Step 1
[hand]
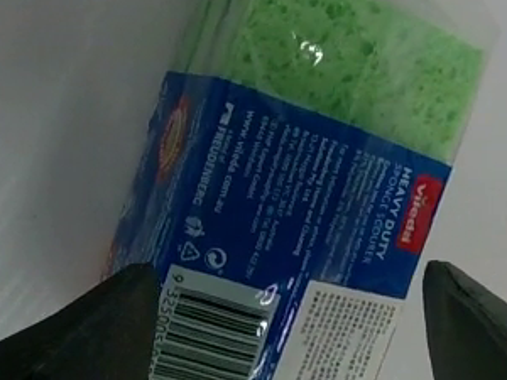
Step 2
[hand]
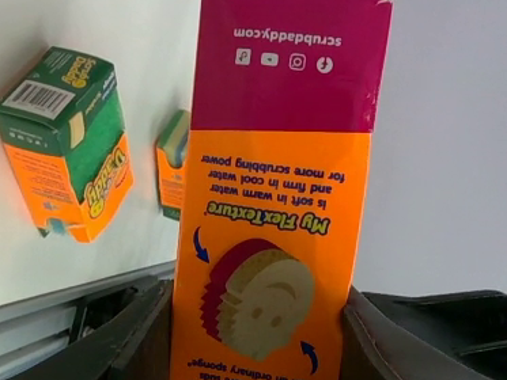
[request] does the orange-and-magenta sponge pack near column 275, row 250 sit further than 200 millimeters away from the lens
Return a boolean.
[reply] False
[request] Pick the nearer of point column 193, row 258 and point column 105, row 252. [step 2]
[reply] Point column 193, row 258.
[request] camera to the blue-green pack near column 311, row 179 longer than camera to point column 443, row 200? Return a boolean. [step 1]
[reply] False
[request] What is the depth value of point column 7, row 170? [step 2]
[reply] 348 millimeters.
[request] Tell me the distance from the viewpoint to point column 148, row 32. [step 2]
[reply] 491 millimeters.
